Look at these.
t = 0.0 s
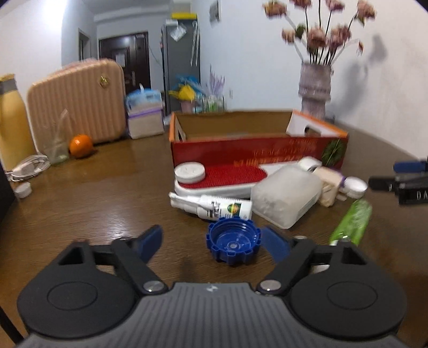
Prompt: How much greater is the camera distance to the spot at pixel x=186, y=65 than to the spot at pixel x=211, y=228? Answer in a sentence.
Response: The spot at pixel x=186, y=65 is farther from the camera than the spot at pixel x=211, y=228 by 247 cm.

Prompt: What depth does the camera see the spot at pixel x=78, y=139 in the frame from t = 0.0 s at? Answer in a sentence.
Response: From where the picture was taken, the spot at pixel x=78, y=139 in the frame from t = 0.0 s is about 40 cm away.

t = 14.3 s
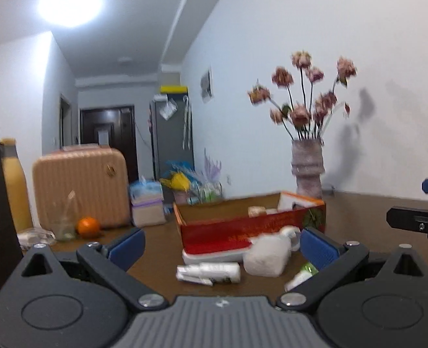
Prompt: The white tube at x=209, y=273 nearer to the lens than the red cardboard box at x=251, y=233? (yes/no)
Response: yes

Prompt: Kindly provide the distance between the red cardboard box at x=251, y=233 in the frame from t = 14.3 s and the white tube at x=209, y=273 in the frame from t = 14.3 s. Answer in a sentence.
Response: From the red cardboard box at x=251, y=233 in the frame from t = 14.3 s to the white tube at x=209, y=273 in the frame from t = 14.3 s it is 15 cm.

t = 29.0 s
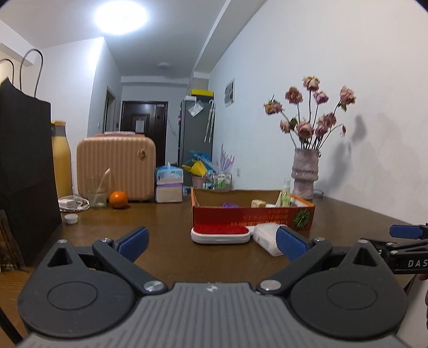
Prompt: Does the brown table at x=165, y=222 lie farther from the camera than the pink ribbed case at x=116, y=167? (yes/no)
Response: no

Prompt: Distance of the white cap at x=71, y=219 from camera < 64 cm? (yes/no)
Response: yes

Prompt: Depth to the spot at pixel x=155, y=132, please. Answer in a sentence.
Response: The spot at pixel x=155, y=132 has a depth from the camera of 467 cm.

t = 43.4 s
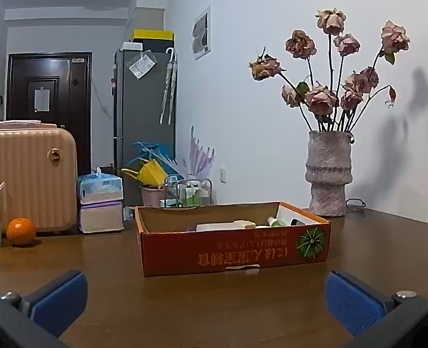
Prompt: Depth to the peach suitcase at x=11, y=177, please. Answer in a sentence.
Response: Measured from the camera, the peach suitcase at x=11, y=177 is 72 cm away.

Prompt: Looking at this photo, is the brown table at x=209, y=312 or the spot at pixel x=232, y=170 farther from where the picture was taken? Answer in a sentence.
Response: Of the two, the brown table at x=209, y=312 and the spot at pixel x=232, y=170, the farther is the spot at pixel x=232, y=170.

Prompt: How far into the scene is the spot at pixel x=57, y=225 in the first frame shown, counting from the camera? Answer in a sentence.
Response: The range from the camera to the spot at pixel x=57, y=225 in the first frame shown is 21 cm.

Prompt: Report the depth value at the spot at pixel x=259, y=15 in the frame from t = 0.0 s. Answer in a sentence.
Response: Looking through the camera, the spot at pixel x=259, y=15 in the frame from t = 0.0 s is about 109 cm away.

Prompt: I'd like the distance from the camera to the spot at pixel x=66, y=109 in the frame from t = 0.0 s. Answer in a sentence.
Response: Seen from the camera, the spot at pixel x=66, y=109 in the frame from t = 0.0 s lies at a depth of 40 cm.

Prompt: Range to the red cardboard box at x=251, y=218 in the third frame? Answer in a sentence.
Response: The distance between the lens and the red cardboard box at x=251, y=218 in the third frame is 46 cm.

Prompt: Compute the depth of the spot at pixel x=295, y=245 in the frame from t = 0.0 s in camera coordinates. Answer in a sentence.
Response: The range from the camera to the spot at pixel x=295, y=245 in the frame from t = 0.0 s is 9 cm.

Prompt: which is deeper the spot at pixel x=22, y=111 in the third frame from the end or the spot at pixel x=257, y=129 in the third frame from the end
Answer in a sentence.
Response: Given the spot at pixel x=22, y=111 in the third frame from the end and the spot at pixel x=257, y=129 in the third frame from the end, the farther one from the lens is the spot at pixel x=22, y=111 in the third frame from the end.

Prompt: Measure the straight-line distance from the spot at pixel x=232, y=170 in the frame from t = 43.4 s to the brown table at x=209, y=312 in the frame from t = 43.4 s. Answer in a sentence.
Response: A straight line from the spot at pixel x=232, y=170 in the frame from t = 43.4 s to the brown table at x=209, y=312 in the frame from t = 43.4 s would be 180 cm long.

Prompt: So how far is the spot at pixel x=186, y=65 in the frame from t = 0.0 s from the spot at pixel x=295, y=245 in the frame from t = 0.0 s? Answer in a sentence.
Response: Taking depth into account, the spot at pixel x=186, y=65 in the frame from t = 0.0 s and the spot at pixel x=295, y=245 in the frame from t = 0.0 s are 313 cm apart.

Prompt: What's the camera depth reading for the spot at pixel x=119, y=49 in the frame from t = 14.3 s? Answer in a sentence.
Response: As far as I can tell, the spot at pixel x=119, y=49 in the frame from t = 14.3 s is 318 cm from the camera.

